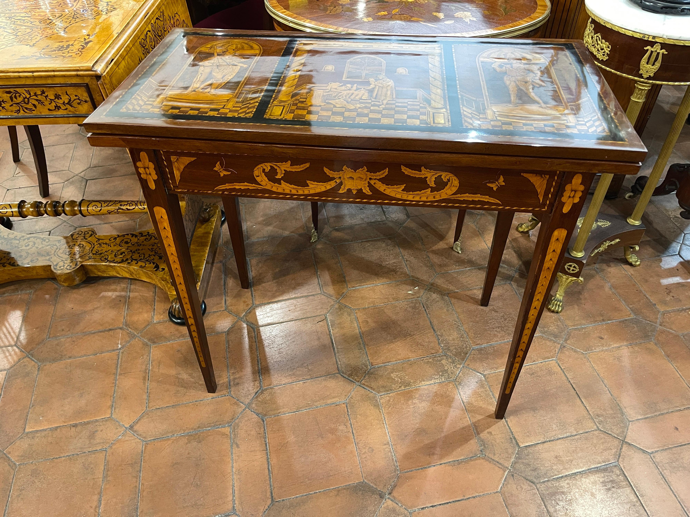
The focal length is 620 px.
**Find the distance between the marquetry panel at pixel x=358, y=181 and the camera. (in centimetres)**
97.1

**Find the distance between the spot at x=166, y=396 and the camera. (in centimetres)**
137.2

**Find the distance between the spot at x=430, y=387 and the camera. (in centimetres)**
138.0

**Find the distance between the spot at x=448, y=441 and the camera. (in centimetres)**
127.6

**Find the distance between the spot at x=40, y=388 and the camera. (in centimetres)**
139.9

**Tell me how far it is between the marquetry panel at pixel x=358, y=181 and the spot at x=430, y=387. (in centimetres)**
60.2

